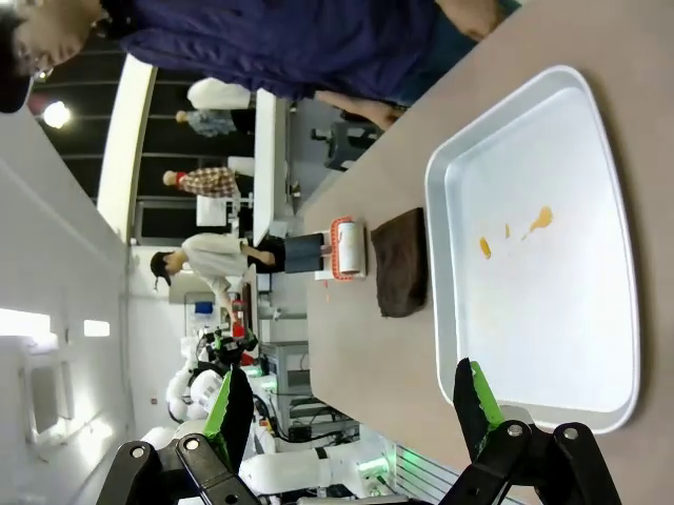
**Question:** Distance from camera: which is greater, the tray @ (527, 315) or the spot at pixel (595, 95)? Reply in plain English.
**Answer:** Ranking the tray @ (527, 315) and the spot at pixel (595, 95) by depth, the farther comes out as the tray @ (527, 315).

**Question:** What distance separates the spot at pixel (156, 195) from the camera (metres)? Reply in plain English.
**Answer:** The estimated depth of the spot at pixel (156, 195) from the camera is 5.07 metres.

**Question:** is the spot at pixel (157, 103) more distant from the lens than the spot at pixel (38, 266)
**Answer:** Yep

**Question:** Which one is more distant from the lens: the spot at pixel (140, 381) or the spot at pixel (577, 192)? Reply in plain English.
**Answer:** From the camera's viewpoint, the farther of the spot at pixel (140, 381) and the spot at pixel (577, 192) is the spot at pixel (140, 381).

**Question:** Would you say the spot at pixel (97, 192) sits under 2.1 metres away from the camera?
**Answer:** Nope

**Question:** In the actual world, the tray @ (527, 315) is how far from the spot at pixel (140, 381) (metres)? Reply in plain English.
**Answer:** Straight-line distance, the tray @ (527, 315) to the spot at pixel (140, 381): 5.46 metres.

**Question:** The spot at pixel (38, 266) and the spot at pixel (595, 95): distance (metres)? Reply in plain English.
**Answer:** The distance separating the spot at pixel (38, 266) and the spot at pixel (595, 95) is roughly 3.11 metres.

